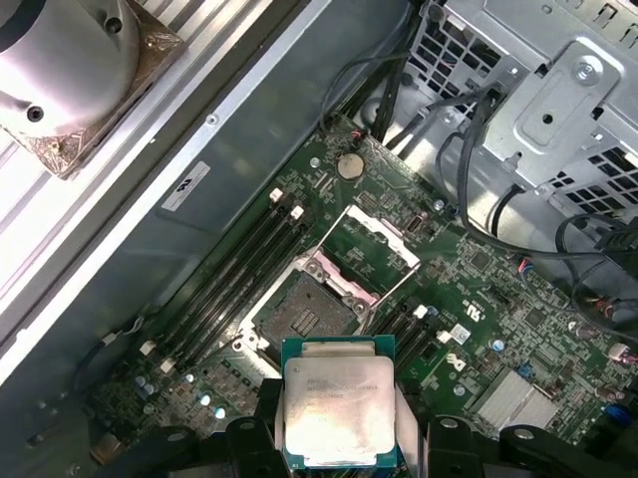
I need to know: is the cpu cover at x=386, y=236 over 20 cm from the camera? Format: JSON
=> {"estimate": true}
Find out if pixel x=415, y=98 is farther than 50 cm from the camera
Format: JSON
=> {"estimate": false}
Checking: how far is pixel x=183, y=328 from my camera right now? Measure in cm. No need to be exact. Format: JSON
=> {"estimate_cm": 30}
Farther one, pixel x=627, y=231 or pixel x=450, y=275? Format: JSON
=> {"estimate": "pixel x=450, y=275"}
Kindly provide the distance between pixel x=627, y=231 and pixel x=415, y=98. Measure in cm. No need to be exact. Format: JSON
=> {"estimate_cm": 18}
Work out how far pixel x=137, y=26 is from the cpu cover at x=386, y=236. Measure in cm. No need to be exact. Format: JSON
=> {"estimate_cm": 27}
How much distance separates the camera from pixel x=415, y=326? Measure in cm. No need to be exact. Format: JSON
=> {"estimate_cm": 29}
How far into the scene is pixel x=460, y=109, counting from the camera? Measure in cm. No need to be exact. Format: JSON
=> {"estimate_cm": 31}
